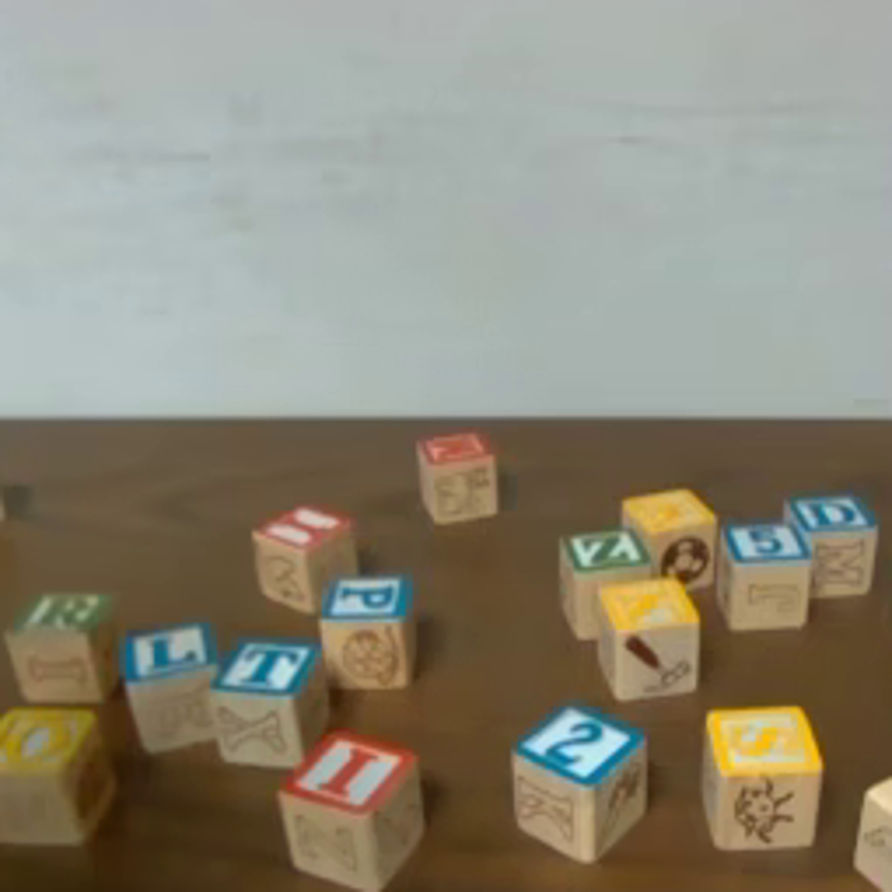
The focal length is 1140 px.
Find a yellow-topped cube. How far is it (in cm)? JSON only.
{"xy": [760, 764], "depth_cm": 32.2}
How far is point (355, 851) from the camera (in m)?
0.320
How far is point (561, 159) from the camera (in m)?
0.550
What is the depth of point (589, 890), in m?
0.325
